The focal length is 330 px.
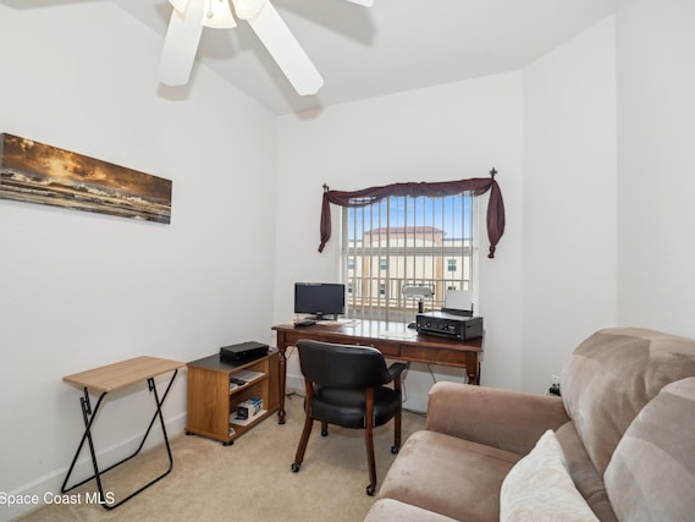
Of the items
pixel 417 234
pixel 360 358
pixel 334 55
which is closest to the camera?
pixel 360 358

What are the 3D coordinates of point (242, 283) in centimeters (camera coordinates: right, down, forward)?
(-103, 22, 321)

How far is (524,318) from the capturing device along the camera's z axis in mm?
2709

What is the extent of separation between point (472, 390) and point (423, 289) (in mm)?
1178

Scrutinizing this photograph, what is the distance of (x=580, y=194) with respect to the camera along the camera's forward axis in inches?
90.7

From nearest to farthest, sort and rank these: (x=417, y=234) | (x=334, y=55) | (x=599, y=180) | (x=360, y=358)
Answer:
(x=360, y=358) → (x=599, y=180) → (x=334, y=55) → (x=417, y=234)

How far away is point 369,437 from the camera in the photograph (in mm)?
1922

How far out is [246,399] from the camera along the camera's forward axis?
9.28 feet

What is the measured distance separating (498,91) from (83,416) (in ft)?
12.4

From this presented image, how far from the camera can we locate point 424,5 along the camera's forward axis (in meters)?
2.10

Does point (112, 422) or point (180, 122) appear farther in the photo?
point (180, 122)

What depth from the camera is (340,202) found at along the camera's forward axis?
3329 millimetres

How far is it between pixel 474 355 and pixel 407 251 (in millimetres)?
1211

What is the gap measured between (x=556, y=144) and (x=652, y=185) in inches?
36.3

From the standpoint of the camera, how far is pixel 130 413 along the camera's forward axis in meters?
2.19

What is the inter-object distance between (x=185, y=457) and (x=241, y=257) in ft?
5.53

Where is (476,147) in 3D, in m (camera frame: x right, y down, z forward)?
(1.12, -0.99, 2.91)

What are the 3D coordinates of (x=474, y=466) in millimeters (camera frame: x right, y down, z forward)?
(507, 824, 1341)

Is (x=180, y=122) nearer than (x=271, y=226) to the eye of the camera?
Yes

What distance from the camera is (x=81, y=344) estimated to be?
6.24ft

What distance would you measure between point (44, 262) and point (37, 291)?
159mm

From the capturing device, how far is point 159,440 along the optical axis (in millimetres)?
2362

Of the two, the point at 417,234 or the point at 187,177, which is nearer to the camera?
the point at 187,177
